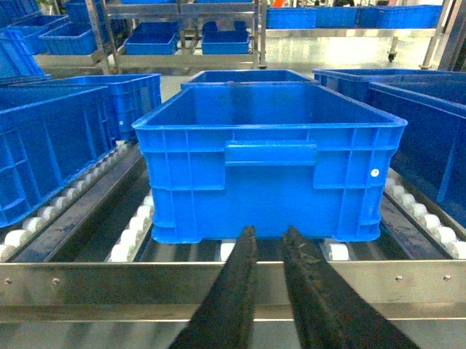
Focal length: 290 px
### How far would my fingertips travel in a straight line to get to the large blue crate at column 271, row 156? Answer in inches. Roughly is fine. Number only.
9

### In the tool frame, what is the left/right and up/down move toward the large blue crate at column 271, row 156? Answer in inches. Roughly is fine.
right by 1; down by 3

